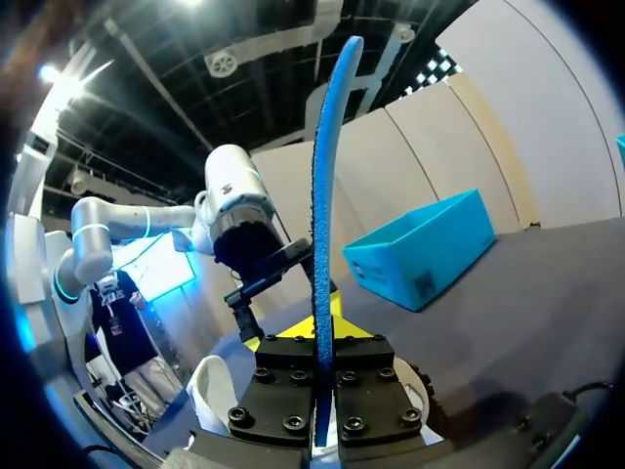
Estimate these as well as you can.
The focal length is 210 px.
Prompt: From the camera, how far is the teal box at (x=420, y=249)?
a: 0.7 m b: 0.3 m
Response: b

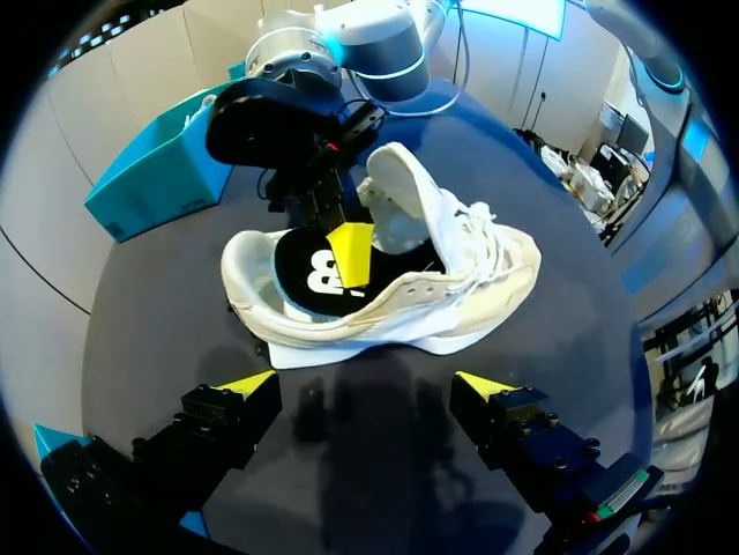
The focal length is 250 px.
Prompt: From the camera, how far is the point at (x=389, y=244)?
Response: 0.2 m

